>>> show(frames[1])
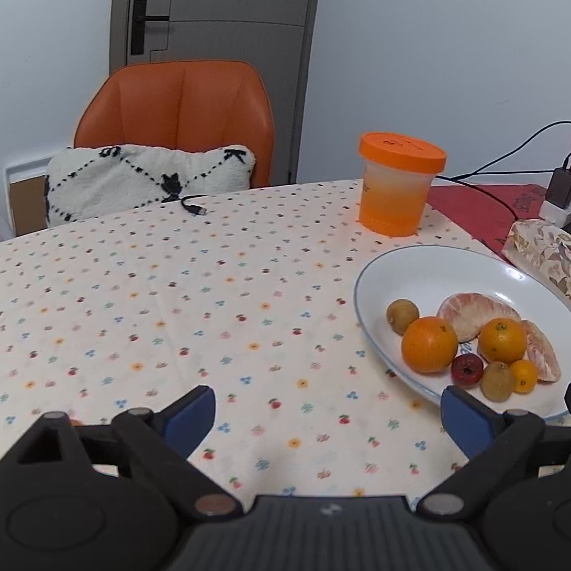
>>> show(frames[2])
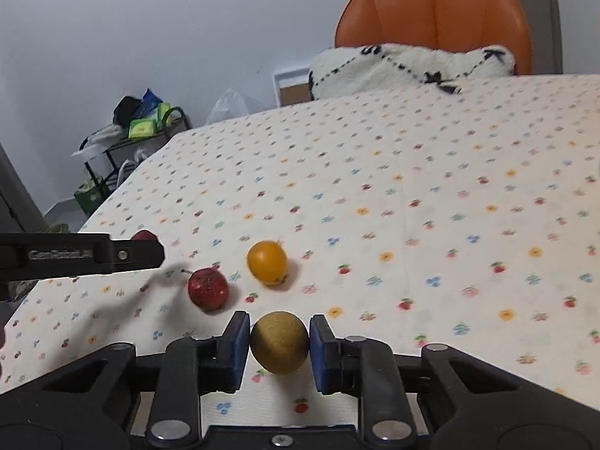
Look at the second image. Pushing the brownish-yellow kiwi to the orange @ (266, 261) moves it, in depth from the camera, farther
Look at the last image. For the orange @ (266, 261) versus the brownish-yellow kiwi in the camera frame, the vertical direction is up.
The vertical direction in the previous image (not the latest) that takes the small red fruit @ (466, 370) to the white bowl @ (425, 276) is up.
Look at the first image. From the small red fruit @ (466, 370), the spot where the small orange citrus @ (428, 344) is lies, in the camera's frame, 29 mm left, 19 mm up and 1 mm back.
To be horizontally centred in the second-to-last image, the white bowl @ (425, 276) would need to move left.
